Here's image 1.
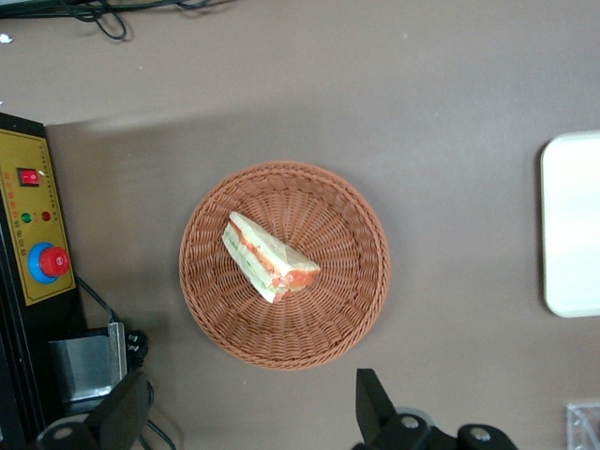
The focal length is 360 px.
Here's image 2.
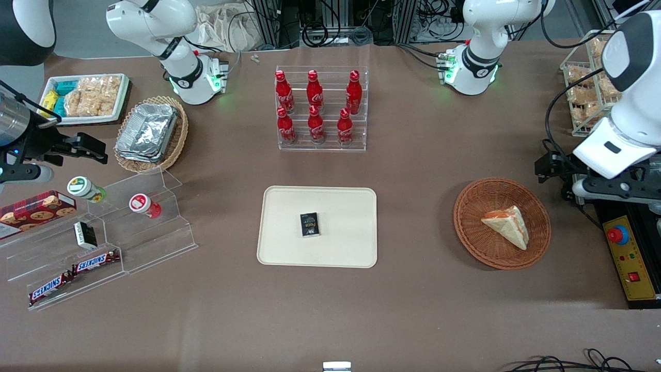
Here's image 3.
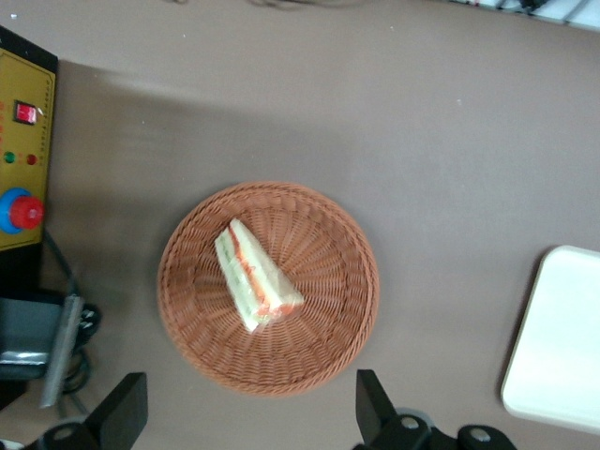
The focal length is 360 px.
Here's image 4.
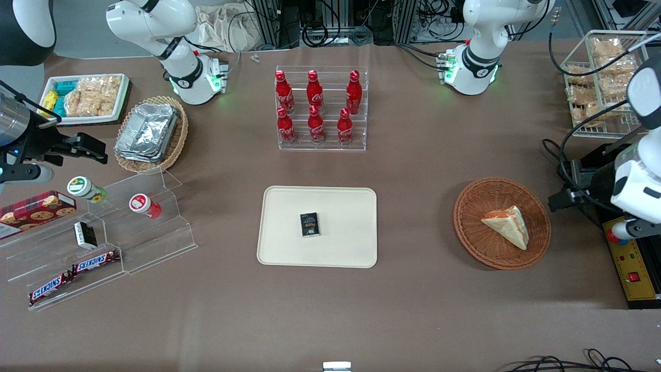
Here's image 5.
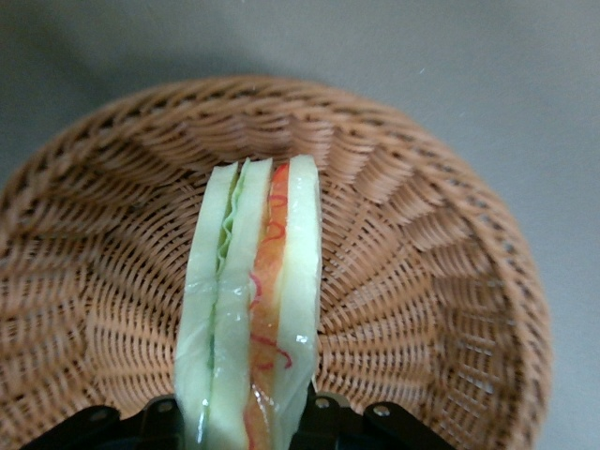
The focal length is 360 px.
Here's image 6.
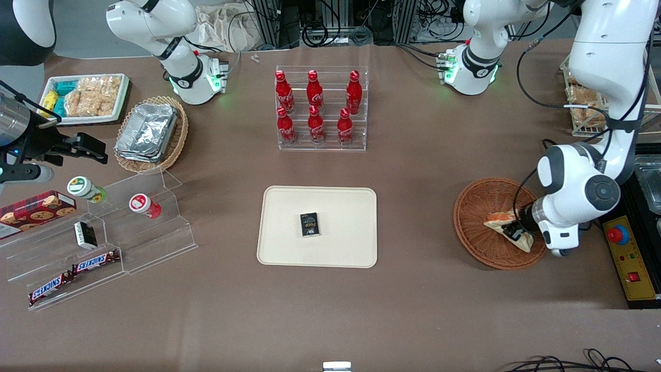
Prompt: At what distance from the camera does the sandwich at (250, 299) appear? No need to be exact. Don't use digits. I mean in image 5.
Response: twelve centimetres

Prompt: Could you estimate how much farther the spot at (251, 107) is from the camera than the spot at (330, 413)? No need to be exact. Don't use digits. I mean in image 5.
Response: four centimetres

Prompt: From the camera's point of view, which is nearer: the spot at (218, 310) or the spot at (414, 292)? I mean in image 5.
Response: the spot at (218, 310)

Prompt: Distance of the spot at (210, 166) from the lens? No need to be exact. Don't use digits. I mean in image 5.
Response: nineteen centimetres

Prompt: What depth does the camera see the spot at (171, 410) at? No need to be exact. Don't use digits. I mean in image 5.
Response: eleven centimetres

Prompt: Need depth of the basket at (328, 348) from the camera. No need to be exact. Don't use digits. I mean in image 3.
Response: fifty-one centimetres

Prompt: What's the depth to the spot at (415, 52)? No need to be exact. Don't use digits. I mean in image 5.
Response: twenty centimetres

